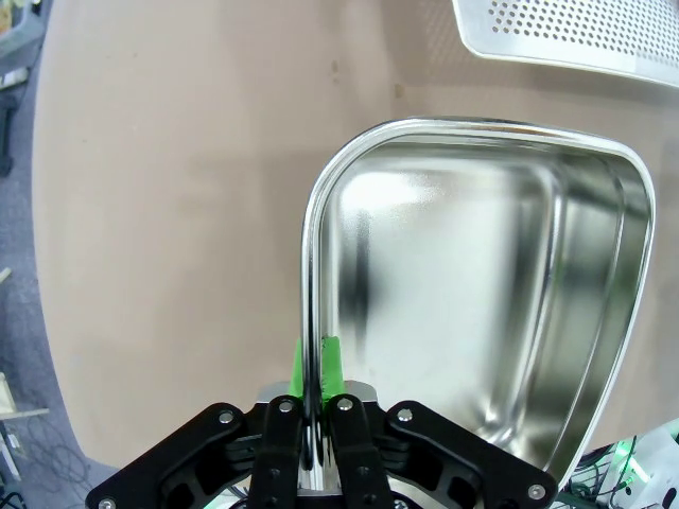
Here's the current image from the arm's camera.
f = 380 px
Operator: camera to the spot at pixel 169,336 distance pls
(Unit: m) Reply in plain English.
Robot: The spot at pixel 169,336 sits about 0.340 m away.
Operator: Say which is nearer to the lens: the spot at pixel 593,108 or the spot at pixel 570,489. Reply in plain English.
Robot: The spot at pixel 593,108 sits closer.
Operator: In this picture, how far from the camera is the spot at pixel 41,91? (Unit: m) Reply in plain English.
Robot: Its depth is about 0.291 m.
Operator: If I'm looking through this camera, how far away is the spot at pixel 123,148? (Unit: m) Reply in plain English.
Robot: That's 0.308 m.
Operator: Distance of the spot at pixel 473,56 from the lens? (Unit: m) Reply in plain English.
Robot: It's about 0.305 m away.
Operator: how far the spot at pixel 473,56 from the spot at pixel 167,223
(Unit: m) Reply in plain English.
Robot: Straight line: 0.318 m.
